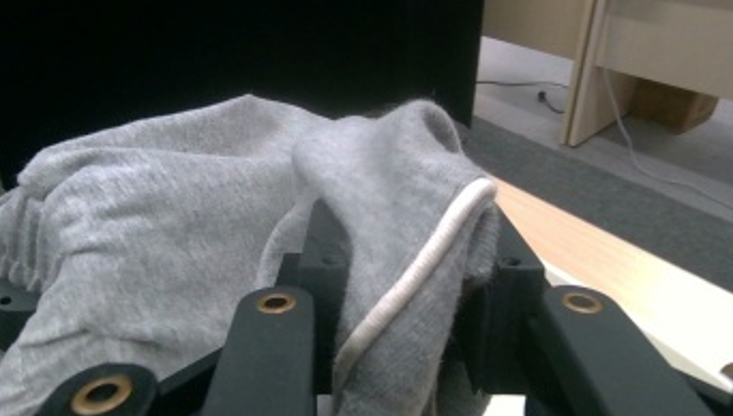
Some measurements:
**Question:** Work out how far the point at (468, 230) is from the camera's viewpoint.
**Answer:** The range from the camera to the point at (468, 230) is 3.1 inches.

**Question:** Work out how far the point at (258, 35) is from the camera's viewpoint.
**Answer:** The range from the camera to the point at (258, 35) is 42.6 inches.

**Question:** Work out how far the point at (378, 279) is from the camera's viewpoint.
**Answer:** The range from the camera to the point at (378, 279) is 3.0 inches.

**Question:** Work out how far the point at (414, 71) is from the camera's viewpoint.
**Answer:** The range from the camera to the point at (414, 71) is 56.7 inches.

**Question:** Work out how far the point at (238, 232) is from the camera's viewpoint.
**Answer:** The range from the camera to the point at (238, 232) is 4.9 inches.

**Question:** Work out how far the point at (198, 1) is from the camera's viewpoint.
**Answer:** The range from the camera to the point at (198, 1) is 38.1 inches.

